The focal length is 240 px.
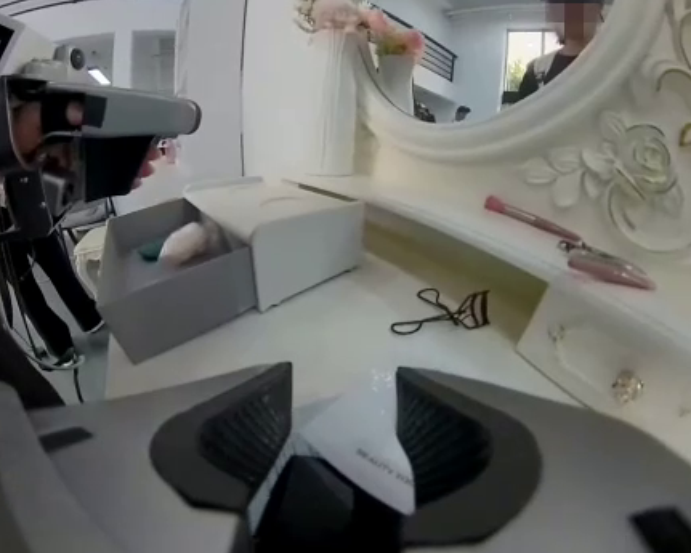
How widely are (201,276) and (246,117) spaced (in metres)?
1.060

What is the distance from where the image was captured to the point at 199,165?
0.941 metres

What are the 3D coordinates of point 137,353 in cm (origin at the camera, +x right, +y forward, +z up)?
(-15.2, 14.4, -6.0)

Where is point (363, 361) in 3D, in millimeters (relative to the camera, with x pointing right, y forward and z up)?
(13, 178, -64)

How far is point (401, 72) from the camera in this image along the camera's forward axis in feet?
1.162

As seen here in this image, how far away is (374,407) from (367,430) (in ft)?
0.055

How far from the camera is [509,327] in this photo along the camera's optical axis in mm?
213

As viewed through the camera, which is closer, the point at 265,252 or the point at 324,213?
the point at 265,252

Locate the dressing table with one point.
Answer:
(311, 334)

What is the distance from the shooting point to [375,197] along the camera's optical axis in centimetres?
27.1

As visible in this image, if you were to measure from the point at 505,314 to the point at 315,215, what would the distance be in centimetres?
22.0

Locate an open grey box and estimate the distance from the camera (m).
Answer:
(173, 298), 0.152 m

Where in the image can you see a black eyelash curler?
(448, 313)

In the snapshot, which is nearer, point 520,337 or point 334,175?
point 520,337

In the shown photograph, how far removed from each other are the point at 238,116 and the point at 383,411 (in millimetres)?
1257

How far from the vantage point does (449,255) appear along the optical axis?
304 mm

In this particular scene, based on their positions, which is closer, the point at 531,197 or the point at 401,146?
the point at 531,197

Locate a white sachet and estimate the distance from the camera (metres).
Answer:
(363, 456), 0.113 metres

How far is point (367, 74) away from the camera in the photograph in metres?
0.336

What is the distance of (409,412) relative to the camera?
88 millimetres

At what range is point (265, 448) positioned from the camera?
0.257 ft
